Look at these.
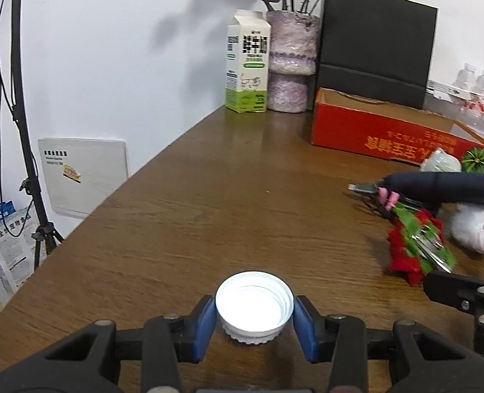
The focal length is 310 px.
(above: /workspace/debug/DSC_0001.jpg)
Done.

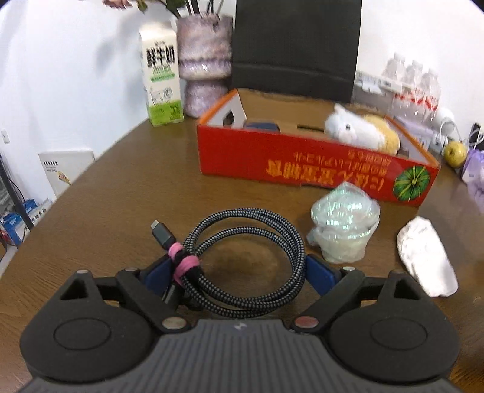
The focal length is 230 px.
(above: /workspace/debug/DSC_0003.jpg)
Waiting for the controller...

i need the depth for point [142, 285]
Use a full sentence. Point [142, 285] sits 8.0 cm from the camera.
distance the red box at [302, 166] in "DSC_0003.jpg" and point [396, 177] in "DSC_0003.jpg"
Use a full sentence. The distance from the red box at [302, 166] in "DSC_0003.jpg" to point [396, 177] in "DSC_0003.jpg" is 12.6 cm.
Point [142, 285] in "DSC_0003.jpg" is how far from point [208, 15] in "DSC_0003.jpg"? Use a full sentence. Point [142, 285] in "DSC_0003.jpg" lies at a distance from point [208, 15] in "DSC_0003.jpg" of about 47.0 cm.
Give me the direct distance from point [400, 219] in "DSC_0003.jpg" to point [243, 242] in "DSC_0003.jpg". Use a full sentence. The real-world distance between point [400, 219] in "DSC_0003.jpg" and point [243, 242] in "DSC_0003.jpg" is approximately 20.4 cm.
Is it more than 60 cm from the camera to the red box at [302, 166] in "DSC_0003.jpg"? Nope
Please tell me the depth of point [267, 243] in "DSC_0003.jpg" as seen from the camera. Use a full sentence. Along the camera's viewing axis, point [267, 243] in "DSC_0003.jpg" is 21.0 cm out.
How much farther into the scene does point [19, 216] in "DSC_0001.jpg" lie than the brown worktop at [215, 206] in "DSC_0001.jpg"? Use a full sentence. With the brown worktop at [215, 206] in "DSC_0001.jpg" set to zero depth, point [19, 216] in "DSC_0001.jpg" sits at 77.6 cm.
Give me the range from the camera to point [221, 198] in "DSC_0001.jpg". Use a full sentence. Seen from the camera, point [221, 198] in "DSC_0001.jpg" lies at a depth of 32.0 cm.
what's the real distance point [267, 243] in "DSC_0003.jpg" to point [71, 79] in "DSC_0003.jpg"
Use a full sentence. The distance from point [267, 243] in "DSC_0003.jpg" to point [71, 79] in "DSC_0003.jpg" is 84.0 cm.
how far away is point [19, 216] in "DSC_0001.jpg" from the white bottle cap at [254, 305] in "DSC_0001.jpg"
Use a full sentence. The straight-line distance between the white bottle cap at [254, 305] in "DSC_0001.jpg" and point [19, 216] in "DSC_0001.jpg" is 132.7 cm.
